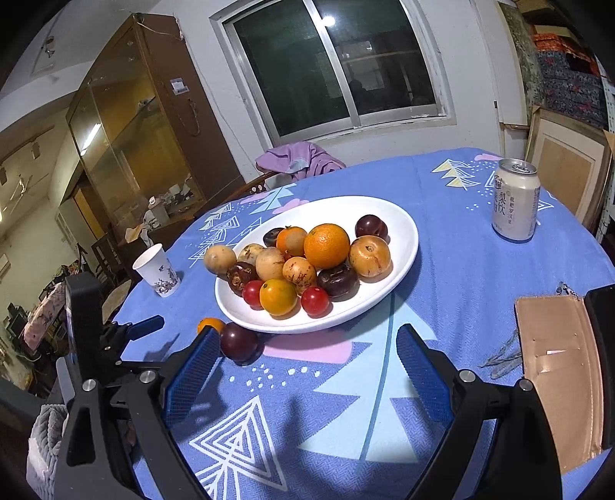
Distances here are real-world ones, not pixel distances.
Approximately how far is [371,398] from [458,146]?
1426 millimetres

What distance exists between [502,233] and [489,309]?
4.79 inches

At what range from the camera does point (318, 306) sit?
0.718ft

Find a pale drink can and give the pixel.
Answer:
(515,200)

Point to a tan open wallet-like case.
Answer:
(557, 369)

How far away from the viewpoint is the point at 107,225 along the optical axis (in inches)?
58.54

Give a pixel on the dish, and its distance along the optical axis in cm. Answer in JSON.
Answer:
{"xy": [399, 219], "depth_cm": 28.1}

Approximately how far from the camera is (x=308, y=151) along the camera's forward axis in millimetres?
1041

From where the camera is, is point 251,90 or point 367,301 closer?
point 367,301

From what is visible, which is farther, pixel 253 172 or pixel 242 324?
pixel 253 172

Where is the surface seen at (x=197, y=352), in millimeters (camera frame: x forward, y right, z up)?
(88, -48, -39)

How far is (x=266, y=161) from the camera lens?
113.9cm

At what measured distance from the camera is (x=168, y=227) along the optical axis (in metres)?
1.177

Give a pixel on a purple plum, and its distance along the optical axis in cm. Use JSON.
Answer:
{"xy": [371, 227], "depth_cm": 26.8}

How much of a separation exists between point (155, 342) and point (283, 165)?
1.036 m

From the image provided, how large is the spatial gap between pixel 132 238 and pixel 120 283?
1.765 ft

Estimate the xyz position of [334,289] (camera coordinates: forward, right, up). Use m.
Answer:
(0.230, 0.024, -0.027)

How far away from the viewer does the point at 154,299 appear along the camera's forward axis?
1.293 ft

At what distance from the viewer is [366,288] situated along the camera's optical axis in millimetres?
239

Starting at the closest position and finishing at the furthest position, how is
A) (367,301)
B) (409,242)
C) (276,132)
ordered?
1. (367,301)
2. (409,242)
3. (276,132)

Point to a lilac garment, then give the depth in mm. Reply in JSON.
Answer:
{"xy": [298, 159], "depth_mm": 1067}

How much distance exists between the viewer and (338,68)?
102.4 cm

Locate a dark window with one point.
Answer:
(334, 65)
